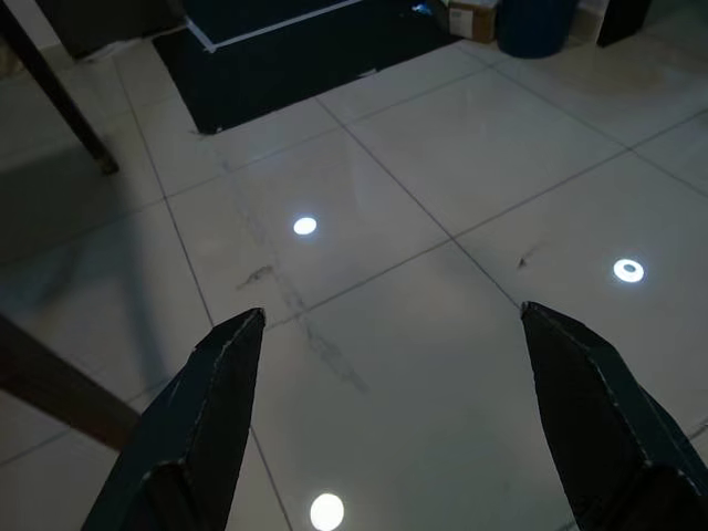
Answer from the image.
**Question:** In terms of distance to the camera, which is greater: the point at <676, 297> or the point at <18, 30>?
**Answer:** The point at <18, 30> is the farther one.

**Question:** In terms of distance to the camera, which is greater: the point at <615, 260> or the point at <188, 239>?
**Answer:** The point at <188, 239> is the farther one.

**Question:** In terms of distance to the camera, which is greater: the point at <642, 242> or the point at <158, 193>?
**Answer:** The point at <158, 193> is the farther one.

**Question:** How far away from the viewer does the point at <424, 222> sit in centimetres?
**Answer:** Around 104.9 centimetres.

